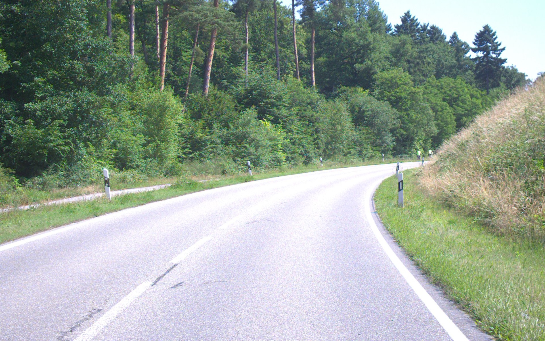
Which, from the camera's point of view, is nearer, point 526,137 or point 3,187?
point 526,137

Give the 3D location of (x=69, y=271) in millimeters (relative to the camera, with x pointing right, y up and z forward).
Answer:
(-2460, -1265, 11889)

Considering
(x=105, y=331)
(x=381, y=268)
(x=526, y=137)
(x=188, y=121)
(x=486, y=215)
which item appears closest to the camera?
(x=105, y=331)

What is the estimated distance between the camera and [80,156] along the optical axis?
43495 mm

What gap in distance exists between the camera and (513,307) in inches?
338

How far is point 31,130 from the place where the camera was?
39.8 meters

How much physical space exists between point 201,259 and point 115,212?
9609mm

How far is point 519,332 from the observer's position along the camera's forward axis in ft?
25.5

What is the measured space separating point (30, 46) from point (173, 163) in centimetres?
2095

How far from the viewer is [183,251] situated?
14.4 metres

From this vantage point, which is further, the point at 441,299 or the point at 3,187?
the point at 3,187

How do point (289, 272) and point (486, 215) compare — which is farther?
point (486, 215)

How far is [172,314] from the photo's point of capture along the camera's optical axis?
356 inches

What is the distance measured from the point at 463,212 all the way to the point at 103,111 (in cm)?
2669

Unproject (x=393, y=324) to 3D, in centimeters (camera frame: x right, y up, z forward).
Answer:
(108, -138, 858)

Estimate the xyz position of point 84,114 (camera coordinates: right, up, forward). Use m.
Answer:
(-8.08, 2.26, 42.15)

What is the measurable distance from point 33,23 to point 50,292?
3216 cm

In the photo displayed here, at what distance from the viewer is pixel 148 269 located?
40.5 feet

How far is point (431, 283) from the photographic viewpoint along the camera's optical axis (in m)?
11.3

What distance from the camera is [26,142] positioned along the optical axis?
133 ft

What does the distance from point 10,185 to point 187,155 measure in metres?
35.9

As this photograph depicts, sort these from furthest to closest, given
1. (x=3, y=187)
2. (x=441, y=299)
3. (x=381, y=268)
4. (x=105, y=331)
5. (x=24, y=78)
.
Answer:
(x=24, y=78) > (x=3, y=187) > (x=381, y=268) > (x=441, y=299) > (x=105, y=331)

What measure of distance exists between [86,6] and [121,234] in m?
25.8
